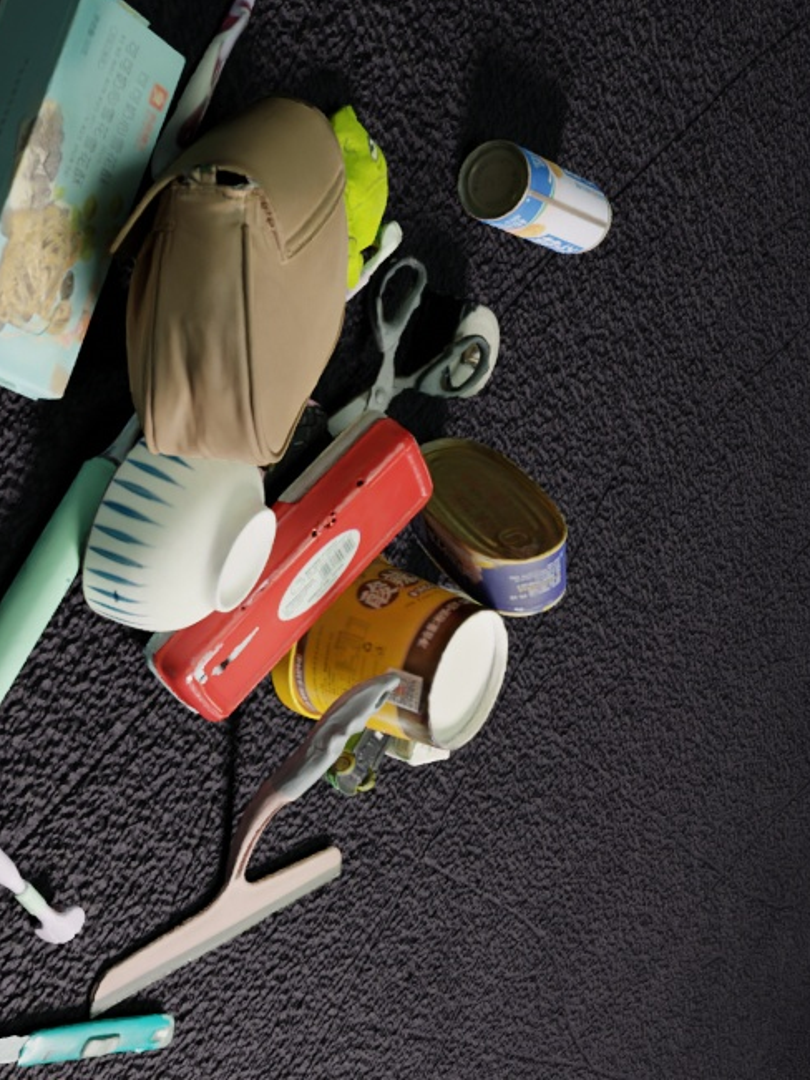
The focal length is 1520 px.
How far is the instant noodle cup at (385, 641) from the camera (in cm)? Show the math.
Opposite edges: (310, 627), (492, 710)
True size ~ 12.9 cm
Apparent size = sqrt((492 - 310)**2 + (710 - 627)**2) = 200 px
Distance from the camera = focal length * true size / apparent size = 1520 * 12.9 / 200 = 98.0 cm
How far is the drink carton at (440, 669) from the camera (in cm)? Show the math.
Opposite edges: (455, 595), (440, 758)
True size ~ 11.8 cm
Apparent size = sqrt((455 - 440)**2 + (758 - 595)**2) = 164 px
Distance from the camera = focal length * true size / apparent size = 1520 * 11.8 / 164 = 109.4 cm
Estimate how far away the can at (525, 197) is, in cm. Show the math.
Opposite edges: (461, 166), (608, 233)
True size ~ 11.0 cm
Apparent size = sqrt((608 - 461)**2 + (233 - 166)**2) = 162 px
Distance from the camera = focal length * true size / apparent size = 1520 * 11.0 / 162 = 103.2 cm
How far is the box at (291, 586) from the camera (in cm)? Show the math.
Opposite edges: (412, 435), (173, 693)
True size ~ 20.4 cm
Apparent size = sqrt((412 - 173)**2 + (693 - 435)**2) = 352 px
Distance from the camera = focal length * true size / apparent size = 1520 * 20.4 / 352 = 88.1 cm
